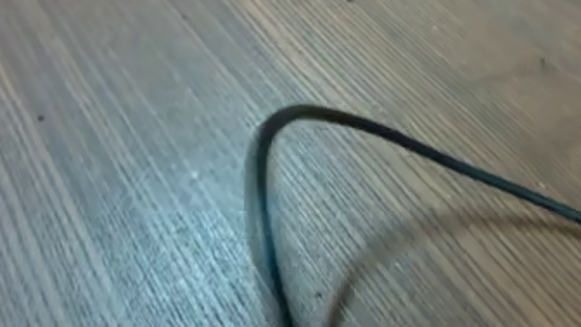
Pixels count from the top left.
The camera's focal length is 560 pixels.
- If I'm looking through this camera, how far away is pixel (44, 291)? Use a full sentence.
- In camera coordinates, pixel (44, 291) has a depth of 14.8 cm.
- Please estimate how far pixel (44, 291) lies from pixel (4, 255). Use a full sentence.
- From pixel (44, 291) to pixel (4, 255) it is 1.7 cm.
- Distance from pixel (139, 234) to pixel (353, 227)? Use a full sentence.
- A string stretched from pixel (353, 227) to pixel (139, 234) would measure 6.0 cm.
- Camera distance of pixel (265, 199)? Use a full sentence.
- In this image, the depth of pixel (265, 199) is roughly 17.0 cm.
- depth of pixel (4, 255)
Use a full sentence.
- The camera sees pixel (4, 255) at a depth of 15.5 cm.
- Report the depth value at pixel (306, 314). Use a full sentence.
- The distance from the camera to pixel (306, 314) comes out to 14.5 cm.
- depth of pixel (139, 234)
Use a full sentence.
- From the viewpoint of this photo, pixel (139, 234) is 16.0 cm away.
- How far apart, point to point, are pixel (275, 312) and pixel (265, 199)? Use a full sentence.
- A string stretched from pixel (275, 312) to pixel (265, 199) would measure 3.7 cm.
